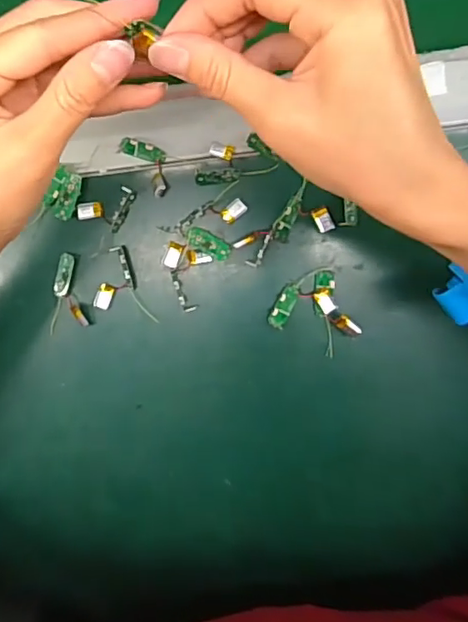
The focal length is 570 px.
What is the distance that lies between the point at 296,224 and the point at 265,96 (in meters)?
0.150

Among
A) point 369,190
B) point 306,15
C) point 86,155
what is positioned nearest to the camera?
point 306,15

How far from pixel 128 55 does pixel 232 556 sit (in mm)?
307

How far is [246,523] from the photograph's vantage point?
14.83 inches

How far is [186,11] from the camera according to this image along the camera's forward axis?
0.682ft

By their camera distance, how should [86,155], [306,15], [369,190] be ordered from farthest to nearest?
[86,155]
[369,190]
[306,15]

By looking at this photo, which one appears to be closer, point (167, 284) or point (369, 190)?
point (369, 190)

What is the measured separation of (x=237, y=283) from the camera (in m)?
0.359

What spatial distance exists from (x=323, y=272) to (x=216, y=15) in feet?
0.604

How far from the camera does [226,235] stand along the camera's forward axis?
1.164 feet

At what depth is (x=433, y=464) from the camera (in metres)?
0.370

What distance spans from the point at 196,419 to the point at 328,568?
0.118 metres

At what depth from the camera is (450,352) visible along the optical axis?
0.363 m

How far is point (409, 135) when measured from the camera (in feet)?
0.669

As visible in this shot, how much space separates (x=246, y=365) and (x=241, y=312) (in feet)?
0.112

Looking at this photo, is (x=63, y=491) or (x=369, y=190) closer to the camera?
(x=369, y=190)

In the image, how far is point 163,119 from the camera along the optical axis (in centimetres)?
34.3

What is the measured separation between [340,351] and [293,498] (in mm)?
97

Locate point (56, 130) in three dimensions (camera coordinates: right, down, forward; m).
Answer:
(-0.069, -0.070, 0.211)

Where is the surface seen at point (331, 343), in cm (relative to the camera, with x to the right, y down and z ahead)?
(5.9, 1.9, 36.1)

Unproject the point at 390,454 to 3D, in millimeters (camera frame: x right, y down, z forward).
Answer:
(95, 87, 369)

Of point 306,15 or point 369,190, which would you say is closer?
point 306,15

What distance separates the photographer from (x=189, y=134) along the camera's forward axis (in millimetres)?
345
